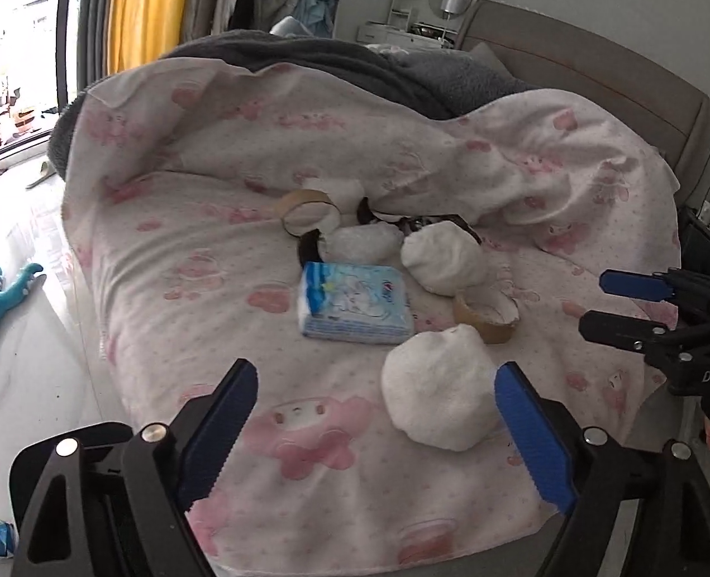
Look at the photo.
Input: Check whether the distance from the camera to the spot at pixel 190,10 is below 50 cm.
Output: no
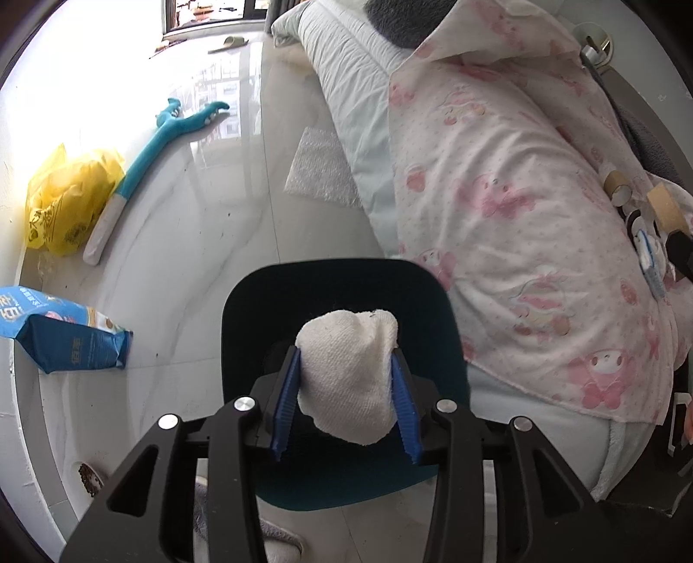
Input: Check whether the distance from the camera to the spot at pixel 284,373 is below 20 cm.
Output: yes
